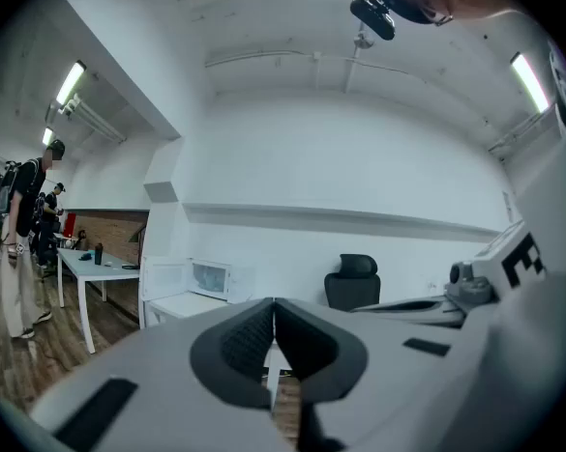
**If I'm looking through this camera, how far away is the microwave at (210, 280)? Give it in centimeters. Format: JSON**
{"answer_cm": 92.3}

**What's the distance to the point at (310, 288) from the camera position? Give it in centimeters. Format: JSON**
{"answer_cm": 110.8}

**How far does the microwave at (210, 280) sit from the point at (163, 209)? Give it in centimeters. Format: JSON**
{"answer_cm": 83.7}

